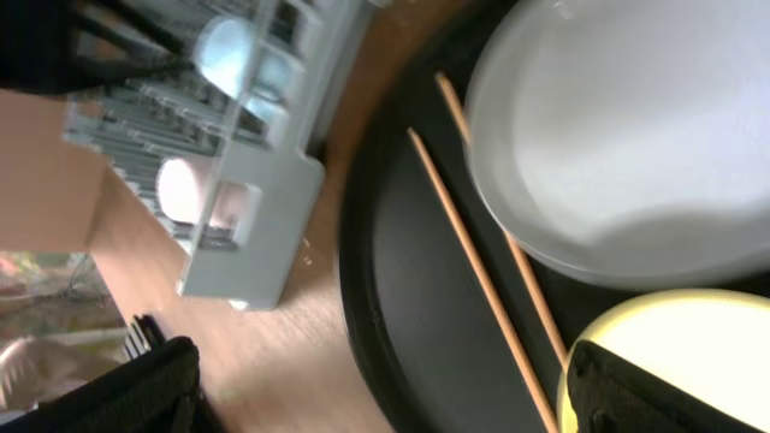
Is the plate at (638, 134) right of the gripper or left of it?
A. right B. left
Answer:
A. right
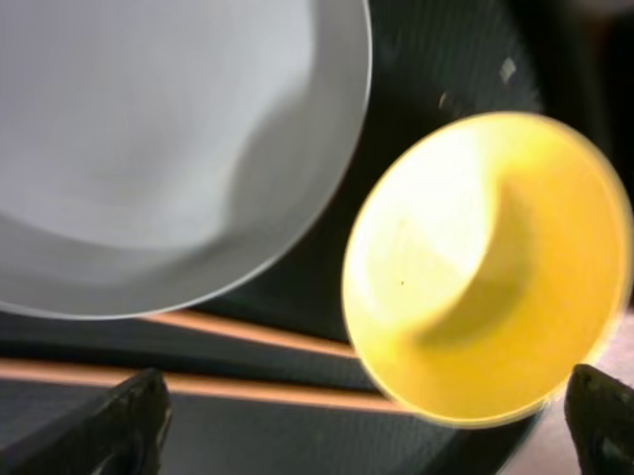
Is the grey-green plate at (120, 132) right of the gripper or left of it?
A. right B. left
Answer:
B. left
